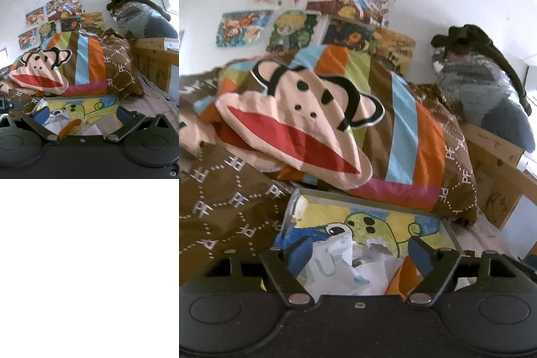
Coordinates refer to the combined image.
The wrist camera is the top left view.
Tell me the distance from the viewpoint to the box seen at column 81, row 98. 50.8cm
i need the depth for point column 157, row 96 44.7cm
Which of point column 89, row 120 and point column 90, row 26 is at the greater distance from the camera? Point column 90, row 26
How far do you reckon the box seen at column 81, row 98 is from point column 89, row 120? 14.7cm
